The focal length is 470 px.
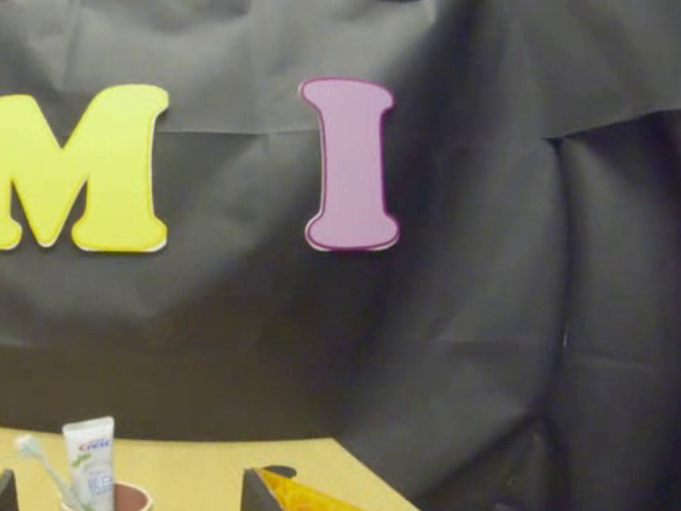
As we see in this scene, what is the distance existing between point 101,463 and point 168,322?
38.2cm

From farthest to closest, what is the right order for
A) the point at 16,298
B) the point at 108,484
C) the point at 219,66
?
1. the point at 219,66
2. the point at 16,298
3. the point at 108,484

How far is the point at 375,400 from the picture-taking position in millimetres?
762

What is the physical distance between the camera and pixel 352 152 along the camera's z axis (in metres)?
0.694

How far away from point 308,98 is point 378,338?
445 millimetres

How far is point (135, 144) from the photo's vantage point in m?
0.654

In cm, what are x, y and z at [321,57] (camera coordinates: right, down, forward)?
(-0.2, -38.7, 74.2)

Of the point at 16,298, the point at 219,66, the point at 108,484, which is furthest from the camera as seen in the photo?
the point at 219,66

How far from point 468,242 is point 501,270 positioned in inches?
3.26

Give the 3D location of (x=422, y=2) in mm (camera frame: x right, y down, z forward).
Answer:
(231, -559, 795)

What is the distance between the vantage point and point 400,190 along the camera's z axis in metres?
0.728

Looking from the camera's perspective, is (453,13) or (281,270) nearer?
(281,270)

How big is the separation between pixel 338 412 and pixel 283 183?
17.73 inches

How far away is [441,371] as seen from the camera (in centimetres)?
75.8

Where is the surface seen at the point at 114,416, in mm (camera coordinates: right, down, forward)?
(-359, 314, 649)

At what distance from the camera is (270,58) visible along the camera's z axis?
73.0 cm

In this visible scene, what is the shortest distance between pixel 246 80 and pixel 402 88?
270 millimetres

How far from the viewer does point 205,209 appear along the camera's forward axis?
26.42 inches

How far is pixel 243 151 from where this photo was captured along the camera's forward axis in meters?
0.686

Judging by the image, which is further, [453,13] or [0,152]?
[453,13]

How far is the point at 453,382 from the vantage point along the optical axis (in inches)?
29.86

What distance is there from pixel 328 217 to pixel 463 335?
0.323 metres

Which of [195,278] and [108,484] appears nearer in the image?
[108,484]
